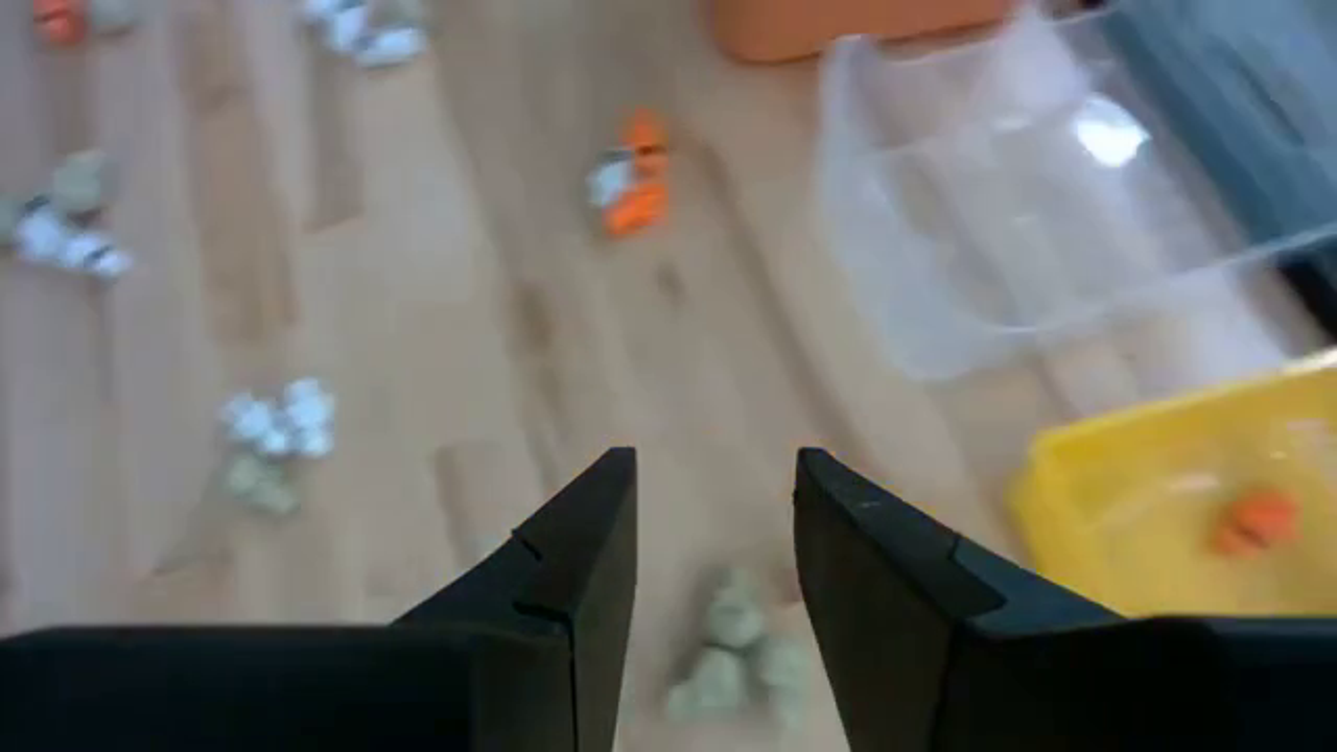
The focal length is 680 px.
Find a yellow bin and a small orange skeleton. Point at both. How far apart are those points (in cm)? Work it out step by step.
Yellow bin: at (1135, 479), depth ≈ 28.7 cm
Small orange skeleton: at (629, 189), depth ≈ 33.0 cm
Gap in the image plane ≈ 25.6 cm
Depth gap = 33.0 - 28.7 = 4.3 cm
Straight-line distance = sqrt(gap in the image plane^2 + depth gap^2) = sqrt(25.6^2 + 4.3^2) = 26.0 cm
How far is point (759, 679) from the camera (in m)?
0.254
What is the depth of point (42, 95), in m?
0.365
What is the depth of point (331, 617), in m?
0.274
